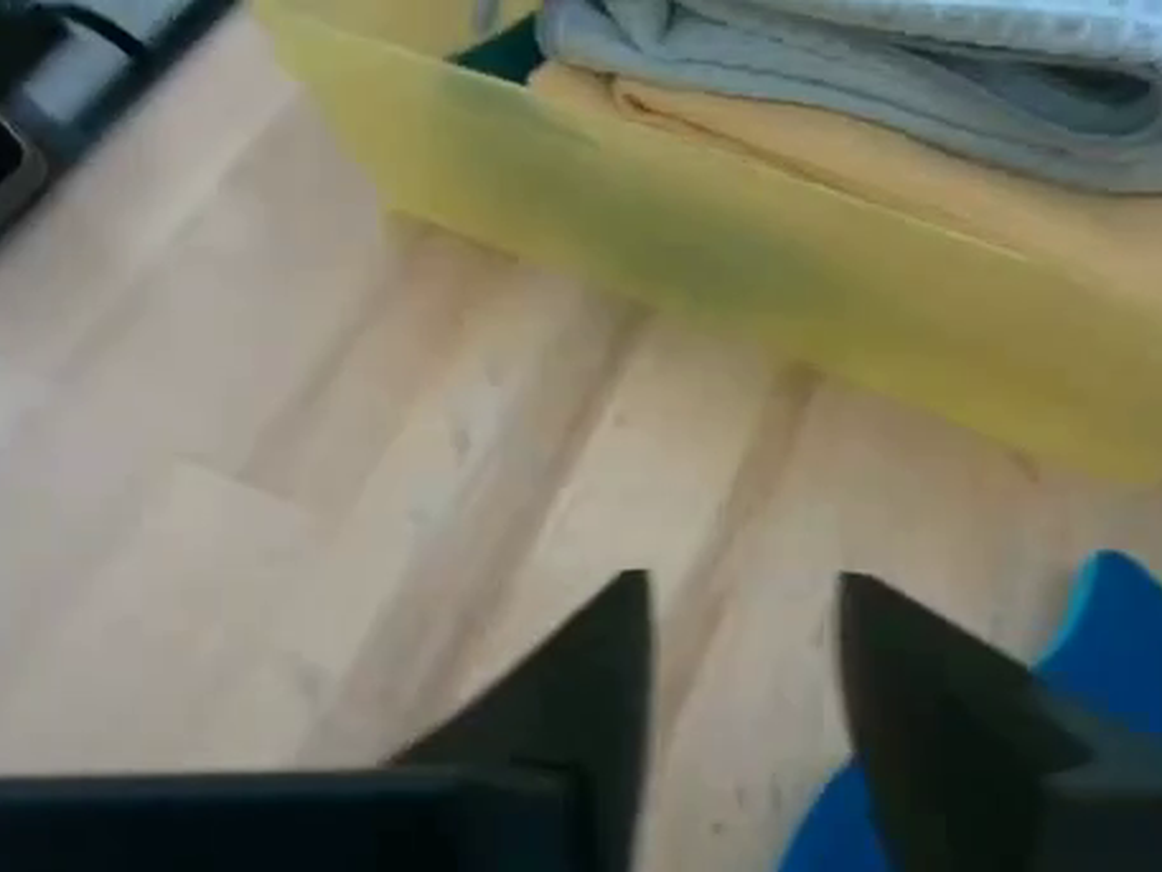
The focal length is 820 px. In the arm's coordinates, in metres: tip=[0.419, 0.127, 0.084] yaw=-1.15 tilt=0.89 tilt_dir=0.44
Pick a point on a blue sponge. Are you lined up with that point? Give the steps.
Blue sponge: pixel (1132, 662)
Where the gripper would land if lowered straight down: (723, 733)
Offset right in the picture ≈ 0.090 m
Offset up in the picture ≈ 0.015 m
Picture right, in the arm's axes = (cos(yaw), sin(yaw)) = (cos(-1.15), sin(-1.15)) = (0.408, -0.913)
Picture up, in the arm's axes = (-sin(yaw), cos(yaw)) = (0.913, 0.408)
Move = offset right · picture right + offset up · picture up = 0.090 · (0.408, -0.913) + 0.015 · (0.913, 0.408) = (0.050, -0.076) m
Goal = tip + move = (0.419, 0.127) + (0.050, -0.076) = (0.469, 0.051) m
Distance to move = √(0.050² + (-0.076)²) = 0.091 m
Lined up (within 0.02 m)? 0.091 ≥ 0.02, so no
